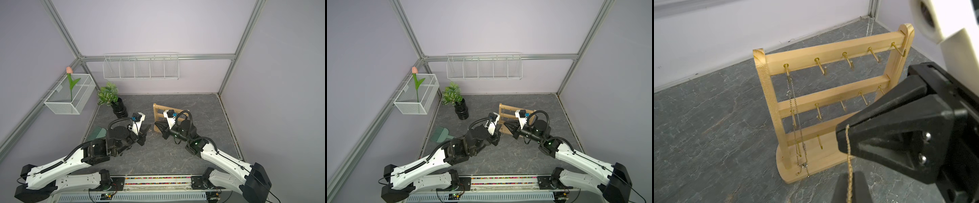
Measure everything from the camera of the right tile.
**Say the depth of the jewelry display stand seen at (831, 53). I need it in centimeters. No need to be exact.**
Roughly 26 cm from the viewpoint.

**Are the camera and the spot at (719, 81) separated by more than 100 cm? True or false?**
False

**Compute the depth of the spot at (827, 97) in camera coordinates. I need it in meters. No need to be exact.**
0.33 m, roughly.

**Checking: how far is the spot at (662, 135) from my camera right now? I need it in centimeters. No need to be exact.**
It's 52 cm away.

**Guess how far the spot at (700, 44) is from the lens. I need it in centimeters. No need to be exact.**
The depth is 61 cm.

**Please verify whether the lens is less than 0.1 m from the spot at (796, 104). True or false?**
False

